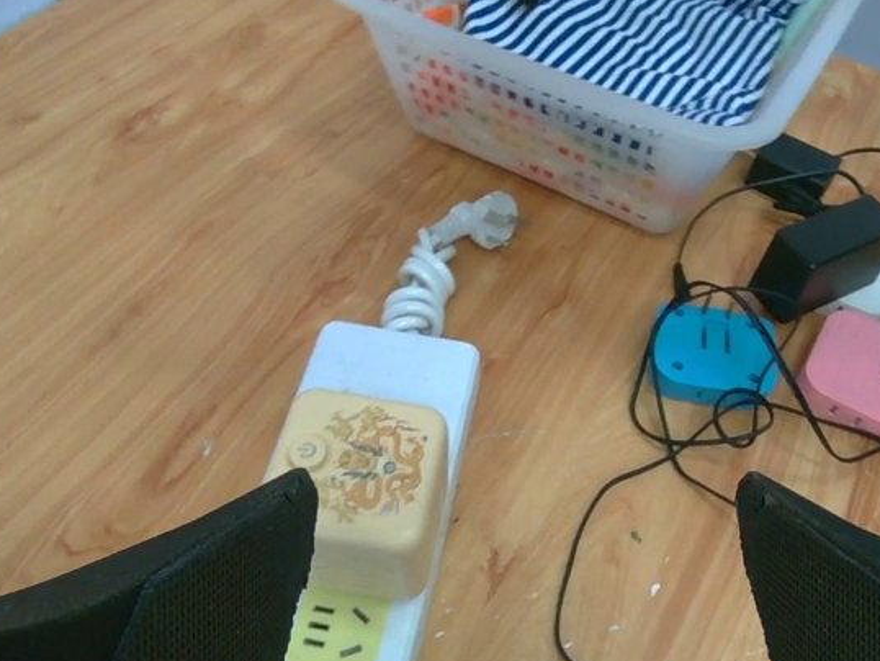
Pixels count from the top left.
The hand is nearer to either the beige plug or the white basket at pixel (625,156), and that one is the beige plug.
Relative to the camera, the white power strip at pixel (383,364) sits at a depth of 33.2 cm.
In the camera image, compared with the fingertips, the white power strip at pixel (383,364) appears higher.
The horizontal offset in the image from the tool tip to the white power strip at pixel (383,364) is 6.8 cm left.
